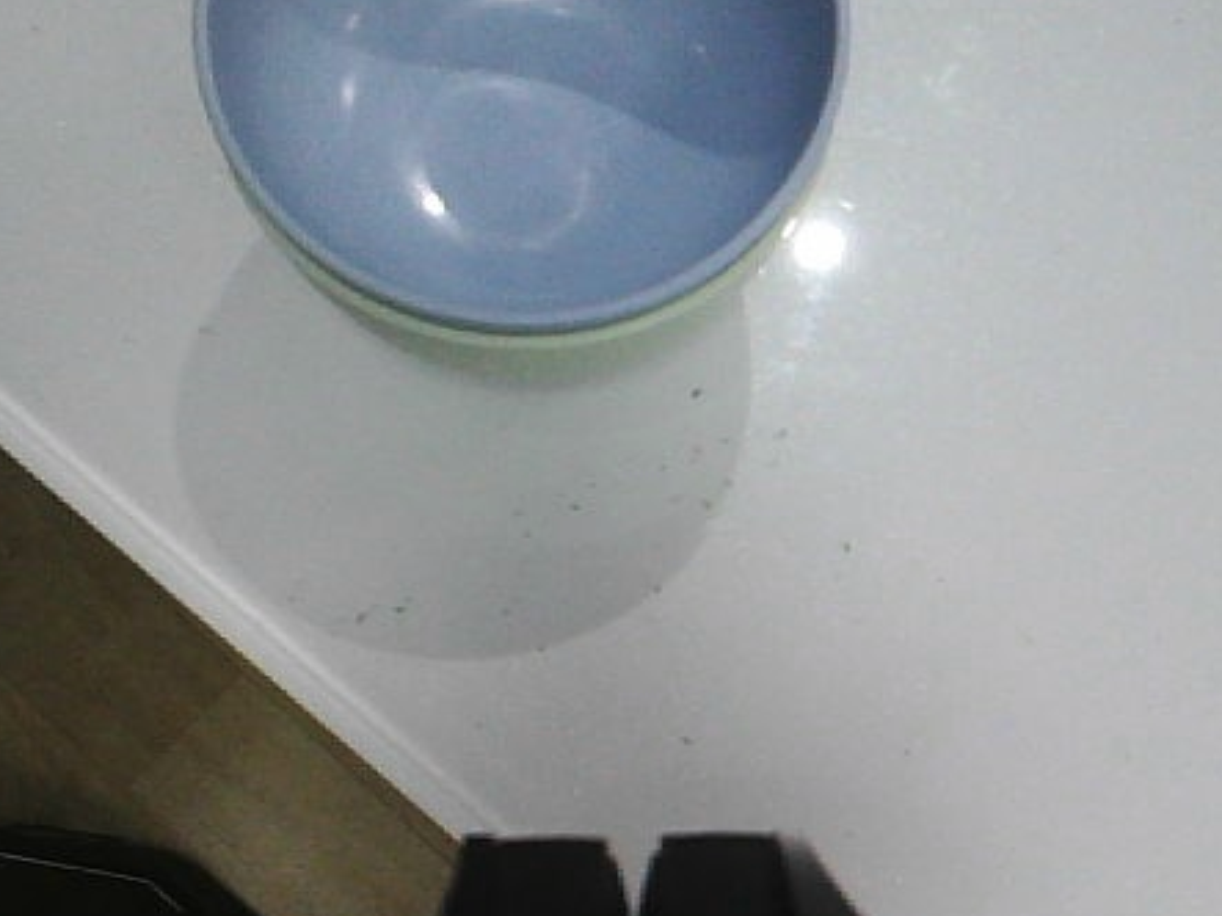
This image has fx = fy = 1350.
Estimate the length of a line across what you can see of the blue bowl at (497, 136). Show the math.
True span ≈ 12.3 cm
Edges: (219, 137), (826, 137)
Apparent span = 826 - 219 = 607 px
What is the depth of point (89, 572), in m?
1.147
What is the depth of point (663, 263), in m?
0.316
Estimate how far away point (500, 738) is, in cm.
30.9
